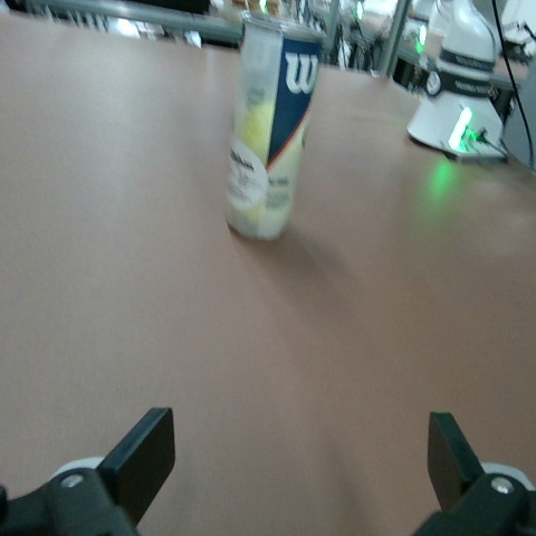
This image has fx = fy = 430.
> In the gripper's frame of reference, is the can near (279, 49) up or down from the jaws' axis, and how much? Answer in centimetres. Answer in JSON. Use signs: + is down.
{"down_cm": -23.4}
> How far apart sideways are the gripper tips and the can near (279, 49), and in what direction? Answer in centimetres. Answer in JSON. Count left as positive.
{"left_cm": 3.3}
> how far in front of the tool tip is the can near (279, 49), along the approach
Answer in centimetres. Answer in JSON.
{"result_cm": 22.4}
